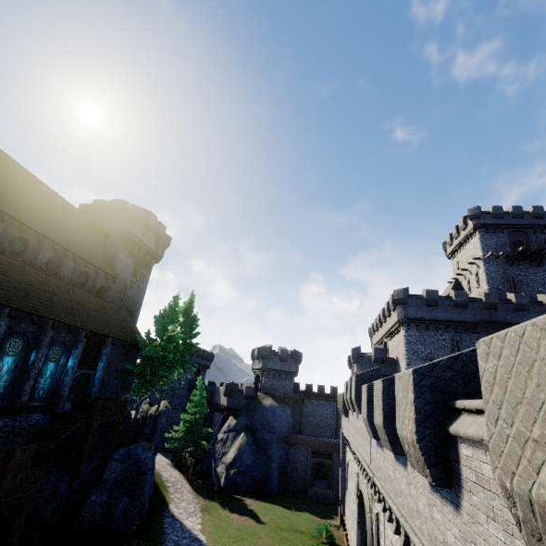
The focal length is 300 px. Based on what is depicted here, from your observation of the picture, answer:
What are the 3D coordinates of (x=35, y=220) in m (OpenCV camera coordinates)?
(-17.38, -3.79, 22.06)

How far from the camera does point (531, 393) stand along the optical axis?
207cm

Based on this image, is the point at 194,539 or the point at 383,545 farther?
the point at 194,539

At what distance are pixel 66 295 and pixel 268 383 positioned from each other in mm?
30213

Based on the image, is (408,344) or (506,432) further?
(408,344)

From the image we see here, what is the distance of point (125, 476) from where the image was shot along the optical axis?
21.5m

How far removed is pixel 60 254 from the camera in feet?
79.0

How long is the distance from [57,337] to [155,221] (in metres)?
17.9

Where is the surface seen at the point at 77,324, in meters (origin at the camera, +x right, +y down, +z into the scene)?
(-14.22, 3.78, 21.68)

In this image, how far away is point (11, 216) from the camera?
65.0ft

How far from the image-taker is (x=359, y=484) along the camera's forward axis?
1830 cm

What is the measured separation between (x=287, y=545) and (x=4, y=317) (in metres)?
25.4

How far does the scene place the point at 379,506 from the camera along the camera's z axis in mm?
12016

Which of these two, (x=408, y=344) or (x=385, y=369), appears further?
(x=385, y=369)

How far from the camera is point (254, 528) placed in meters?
24.8

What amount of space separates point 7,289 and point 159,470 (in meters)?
25.1

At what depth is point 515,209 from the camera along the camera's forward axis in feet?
136

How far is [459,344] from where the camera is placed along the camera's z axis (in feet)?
103

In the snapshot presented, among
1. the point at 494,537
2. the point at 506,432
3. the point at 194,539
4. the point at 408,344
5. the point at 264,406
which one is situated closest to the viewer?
the point at 506,432

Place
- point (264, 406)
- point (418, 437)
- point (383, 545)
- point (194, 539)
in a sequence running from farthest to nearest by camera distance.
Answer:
point (264, 406) → point (194, 539) → point (383, 545) → point (418, 437)

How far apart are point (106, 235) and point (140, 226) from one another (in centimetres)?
346

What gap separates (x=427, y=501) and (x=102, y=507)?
24051mm

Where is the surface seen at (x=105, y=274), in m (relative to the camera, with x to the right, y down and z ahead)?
(-16.00, 0.19, 28.49)
